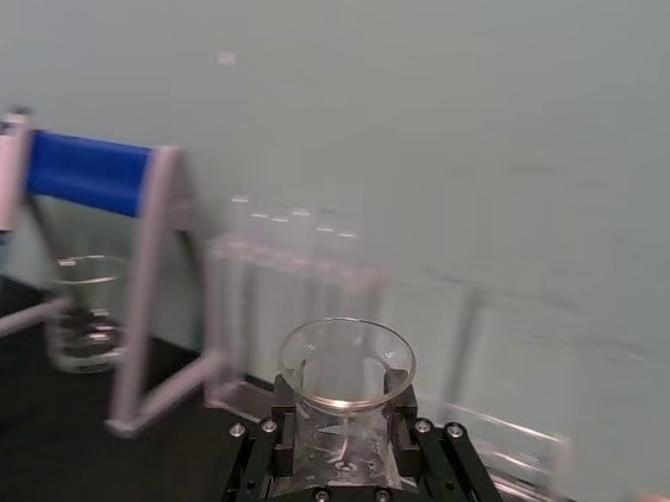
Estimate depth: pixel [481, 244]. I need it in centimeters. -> Roughly 40.2 cm
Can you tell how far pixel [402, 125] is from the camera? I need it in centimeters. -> Roughly 40.5 cm
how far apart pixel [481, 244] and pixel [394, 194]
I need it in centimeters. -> Roughly 8.7 cm
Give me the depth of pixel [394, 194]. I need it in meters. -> Roughly 0.425 m
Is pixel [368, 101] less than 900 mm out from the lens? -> Yes
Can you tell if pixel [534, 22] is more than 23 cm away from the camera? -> Yes
